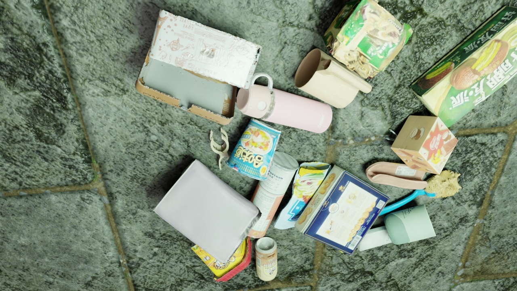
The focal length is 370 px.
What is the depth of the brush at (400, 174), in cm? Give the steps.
Opposite edges: (365, 171), (427, 182)
True size parallel to the image plane ≈ 15.1 cm
Size in the image = sqrt((427 - 365)^2 + (182 - 171)^2) = 63 px
Distance = focal length * true size / size in the image = 370 * 15.1 / 63 = 88.7 cm
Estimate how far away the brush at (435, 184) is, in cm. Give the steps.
Opposite edges: (383, 208), (461, 186)
True size parallel to the image plane ≈ 21.1 cm
Size in the image = sqrt((461 - 383)^2 + (208 - 186)^2) = 81 px
Distance = focal length * true size / size in the image = 370 * 21.1 / 81 = 96.4 cm
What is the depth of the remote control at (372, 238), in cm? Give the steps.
Opposite edges: (357, 248), (390, 239)
True size parallel to the image plane ≈ 9.3 cm
Size in the image = sqrt((390 - 357)^2 + (248 - 239)^2) = 34 px
Distance = focal length * true size / size in the image = 370 * 9.3 / 34 = 101.2 cm
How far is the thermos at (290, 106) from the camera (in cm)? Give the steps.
Opposite edges: (240, 88), (325, 130)
True size parallel to the image plane ≈ 18.8 cm
Size in the image = sqrt((325 - 240)^2 + (130 - 88)^2) = 95 px
Distance = focal length * true size / size in the image = 370 * 18.8 / 95 = 73.2 cm
